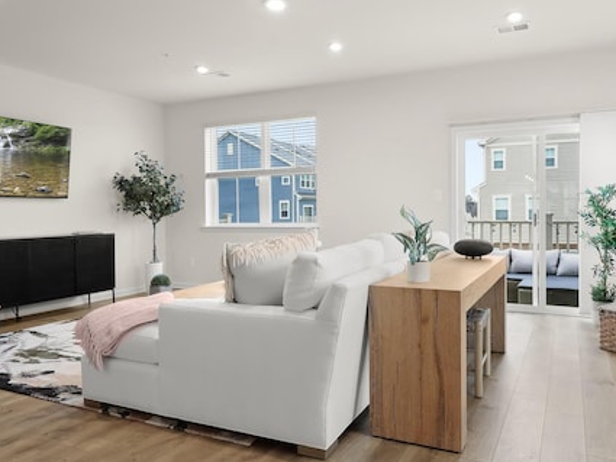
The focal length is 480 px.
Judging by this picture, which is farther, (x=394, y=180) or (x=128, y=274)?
(x=128, y=274)

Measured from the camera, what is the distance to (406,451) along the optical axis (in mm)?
2148

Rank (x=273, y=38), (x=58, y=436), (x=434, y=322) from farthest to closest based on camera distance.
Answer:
(x=273, y=38) > (x=58, y=436) > (x=434, y=322)

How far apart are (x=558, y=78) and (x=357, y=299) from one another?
3836mm

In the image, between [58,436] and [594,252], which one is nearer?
[58,436]

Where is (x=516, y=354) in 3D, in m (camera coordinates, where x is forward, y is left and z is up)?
(3.53, -1.58, -0.93)

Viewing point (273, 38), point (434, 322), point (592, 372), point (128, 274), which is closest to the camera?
point (434, 322)

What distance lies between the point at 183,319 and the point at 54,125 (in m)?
4.33

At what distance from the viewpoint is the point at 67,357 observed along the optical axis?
382 centimetres

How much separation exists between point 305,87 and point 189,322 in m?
4.32

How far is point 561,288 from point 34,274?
17.6 feet

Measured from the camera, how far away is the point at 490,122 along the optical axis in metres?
4.93

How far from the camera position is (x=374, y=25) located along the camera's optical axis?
3.96 meters

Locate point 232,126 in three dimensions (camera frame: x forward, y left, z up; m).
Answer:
(6.76, 1.03, 1.46)

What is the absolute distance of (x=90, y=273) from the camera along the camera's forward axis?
5689 mm

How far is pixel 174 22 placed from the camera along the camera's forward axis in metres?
4.01

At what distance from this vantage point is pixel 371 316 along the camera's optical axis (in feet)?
7.39

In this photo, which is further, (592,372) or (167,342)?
(592,372)

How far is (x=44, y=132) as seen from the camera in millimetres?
5537

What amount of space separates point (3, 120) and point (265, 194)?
2.98 metres

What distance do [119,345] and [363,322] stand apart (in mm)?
1297

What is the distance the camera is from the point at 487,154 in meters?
5.05

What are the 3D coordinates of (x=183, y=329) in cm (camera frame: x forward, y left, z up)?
(239, 59, -47)
